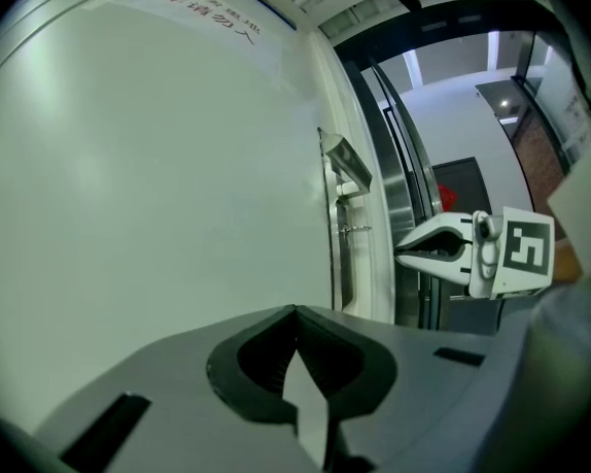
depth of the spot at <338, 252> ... 0.231 meters
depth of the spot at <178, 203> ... 0.092 meters
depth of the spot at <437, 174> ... 2.521 meters
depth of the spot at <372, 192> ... 0.318 meters
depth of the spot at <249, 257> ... 0.131 meters
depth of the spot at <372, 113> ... 0.570 meters
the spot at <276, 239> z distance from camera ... 0.156 meters
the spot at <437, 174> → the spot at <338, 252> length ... 4.024 meters
